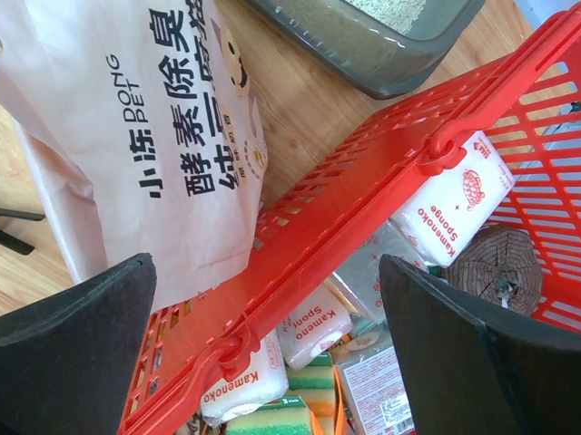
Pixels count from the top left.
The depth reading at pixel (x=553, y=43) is 22.3 cm.
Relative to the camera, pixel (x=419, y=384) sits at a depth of 11.0 cm.
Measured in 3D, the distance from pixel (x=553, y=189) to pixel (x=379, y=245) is 16.8 cm.
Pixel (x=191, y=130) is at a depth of 20.9 cm.
